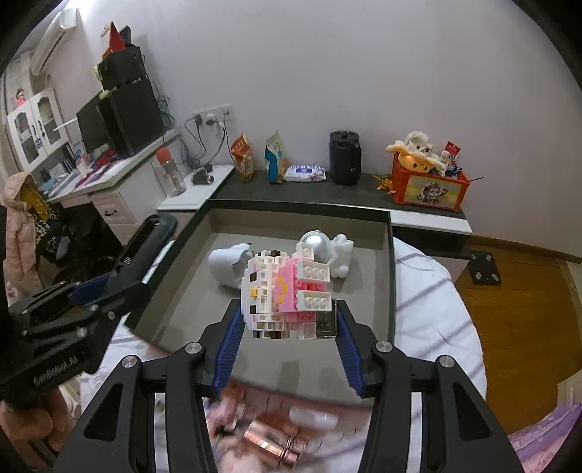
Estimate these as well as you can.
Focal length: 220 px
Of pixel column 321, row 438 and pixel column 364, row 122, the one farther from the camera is pixel column 364, row 122.
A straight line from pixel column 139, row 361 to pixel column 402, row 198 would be 96.8cm long.
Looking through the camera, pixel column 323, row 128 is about 91.6cm away.
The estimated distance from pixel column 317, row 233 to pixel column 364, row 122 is 85.4cm.
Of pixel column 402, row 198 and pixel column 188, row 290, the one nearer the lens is pixel column 188, row 290.
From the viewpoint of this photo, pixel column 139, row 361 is 6.3cm away.
